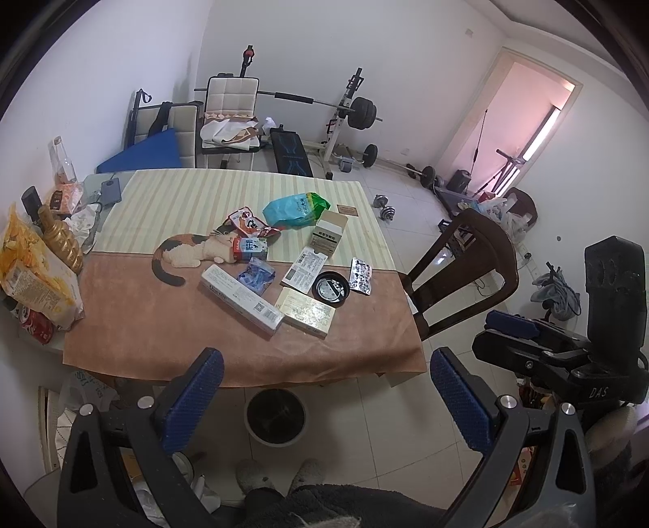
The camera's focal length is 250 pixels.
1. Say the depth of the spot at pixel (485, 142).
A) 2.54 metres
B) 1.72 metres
A
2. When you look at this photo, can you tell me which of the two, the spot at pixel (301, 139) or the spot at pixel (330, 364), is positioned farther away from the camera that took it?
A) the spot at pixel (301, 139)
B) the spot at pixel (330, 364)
A
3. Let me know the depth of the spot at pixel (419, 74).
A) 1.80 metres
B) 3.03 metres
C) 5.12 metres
A
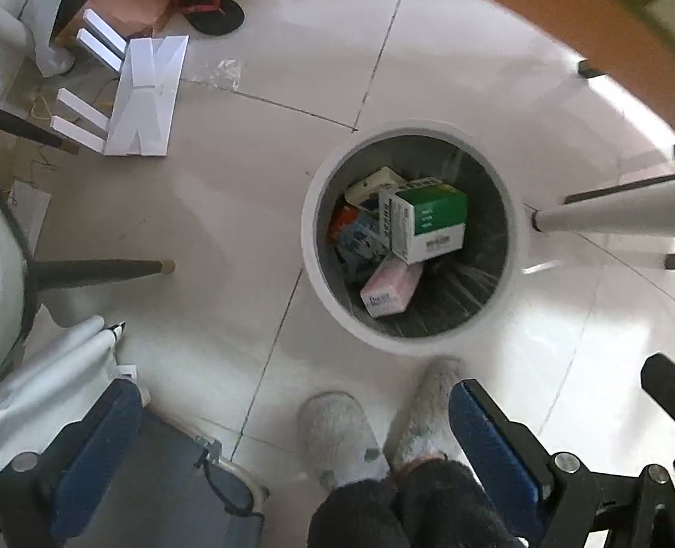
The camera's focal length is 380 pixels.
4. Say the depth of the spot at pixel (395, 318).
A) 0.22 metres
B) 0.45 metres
B
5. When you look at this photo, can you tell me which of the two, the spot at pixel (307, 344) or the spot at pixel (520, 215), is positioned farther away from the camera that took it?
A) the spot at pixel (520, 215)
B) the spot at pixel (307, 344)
B
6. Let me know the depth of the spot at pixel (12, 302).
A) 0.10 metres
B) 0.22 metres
B
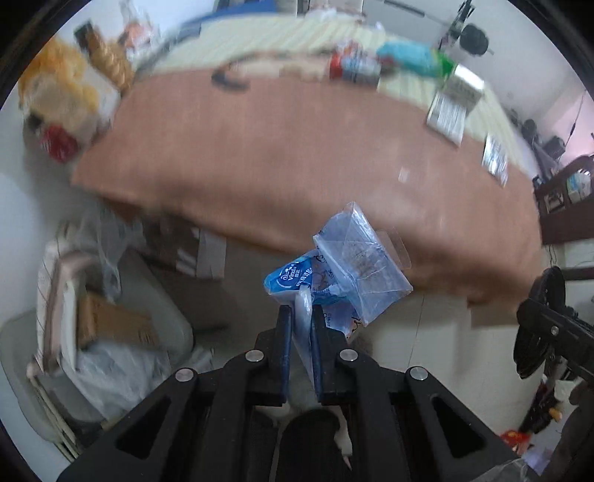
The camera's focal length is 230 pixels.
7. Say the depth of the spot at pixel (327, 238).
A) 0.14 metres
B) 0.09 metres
A
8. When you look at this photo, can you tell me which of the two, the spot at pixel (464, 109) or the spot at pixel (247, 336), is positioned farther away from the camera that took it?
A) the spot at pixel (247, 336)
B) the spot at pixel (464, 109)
A
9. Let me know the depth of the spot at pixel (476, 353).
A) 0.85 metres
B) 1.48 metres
A
